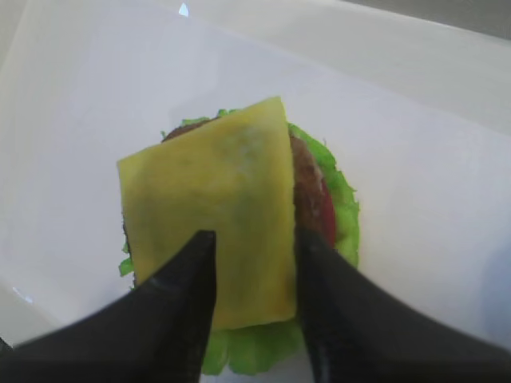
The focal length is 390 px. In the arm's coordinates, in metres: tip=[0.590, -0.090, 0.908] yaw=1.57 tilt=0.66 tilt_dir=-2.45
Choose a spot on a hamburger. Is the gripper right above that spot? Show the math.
Hamburger: at (242, 175)
Where the gripper would land: (281, 254)
Error right in the picture ≈ -0.017 m
Error up in the picture ≈ 0.030 m
Picture right, in the arm's axes = (cos(yaw), sin(yaw)) = (cos(1.57), sin(1.57)) = (0.001, 1.000)
Picture up, in the arm's axes = (-sin(yaw), cos(yaw)) = (-1.000, 0.001)
Move = error right × picture right + error up × picture up = -0.017 × (0.001, 1.000) + 0.030 × (-1.000, 0.001) = (-0.030, -0.017) m
New position = tip + move = (0.590, -0.090) + (-0.030, -0.017) = (0.560, -0.107) m
Length of the move = √((-0.030)² + (-0.017)²) = 0.034 m
Lined up (within 0.02 m)? 0.034 ≥ 0.02, so no
